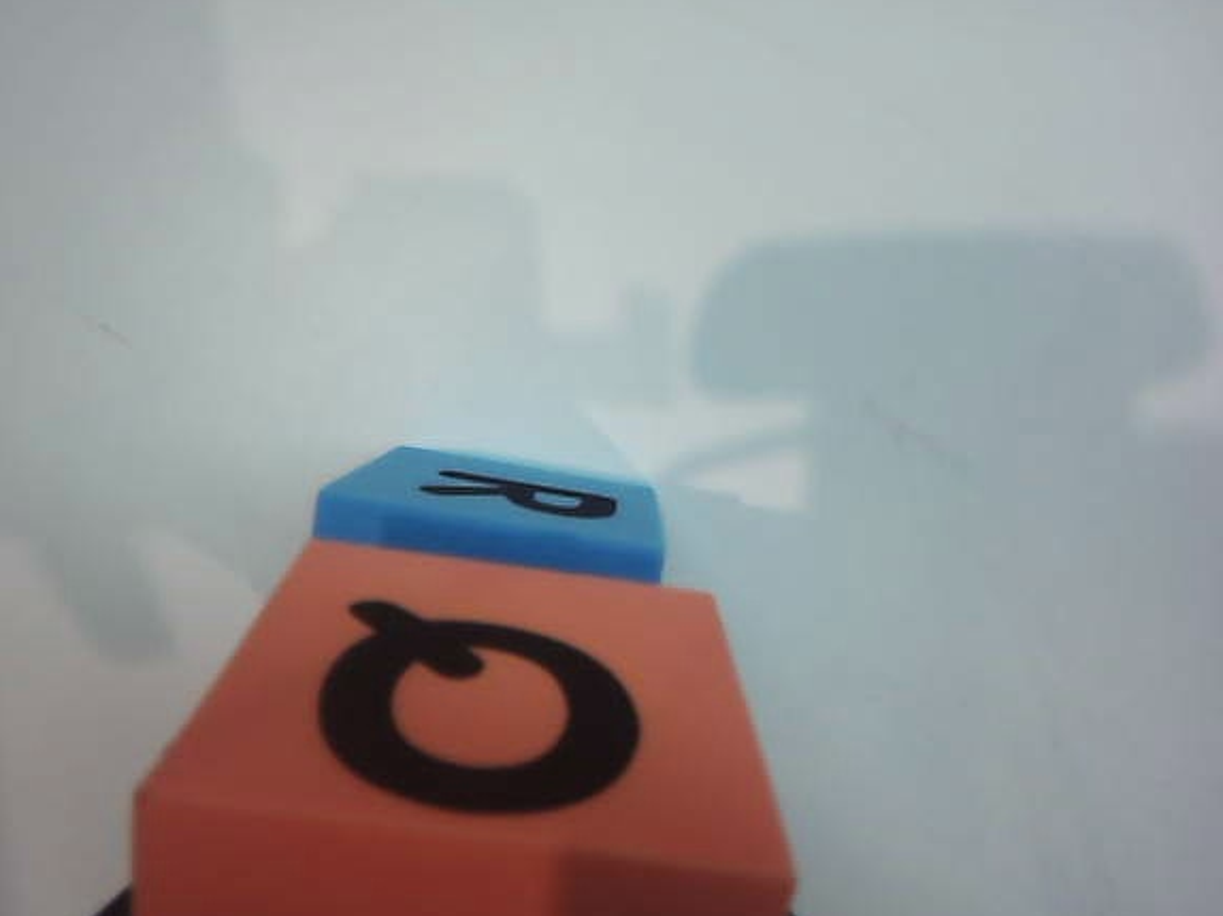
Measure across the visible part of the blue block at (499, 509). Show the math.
Physical size: about 5.0 cm
Opposite edges: (326, 486), (664, 531)
Size in pixels = sqrt((664 - 326)^2 + (531 - 486)^2) = 341 px
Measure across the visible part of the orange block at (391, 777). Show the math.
Physical size: about 5.0 cm
Opposite edges: (150, 777), (768, 777)
Size in pixels = 768 - 150 = 618 px
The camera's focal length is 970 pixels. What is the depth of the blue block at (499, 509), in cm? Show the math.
Distance from the camera = focal length * physical size / size in pixels = 970 * 5.0 / 341 = 14.2 cm
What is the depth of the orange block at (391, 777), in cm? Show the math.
Distance from the camera = focal length * physical size / size in pixels = 970 * 5.0 / 618 = 7.8 cm
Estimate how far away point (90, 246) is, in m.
0.182
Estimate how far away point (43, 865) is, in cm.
20.7
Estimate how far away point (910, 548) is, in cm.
17.8
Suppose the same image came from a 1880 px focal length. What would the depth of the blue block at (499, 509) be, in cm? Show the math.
Distance from the camera = focal length * physical size / size in pixels = 1880 * 5.0 / 341 = 27.6 cm
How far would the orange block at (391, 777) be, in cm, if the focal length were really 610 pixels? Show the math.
Distance from the camera = focal length * physical size / size in pixels = 610 * 5.0 / 618 = 4.9 cm
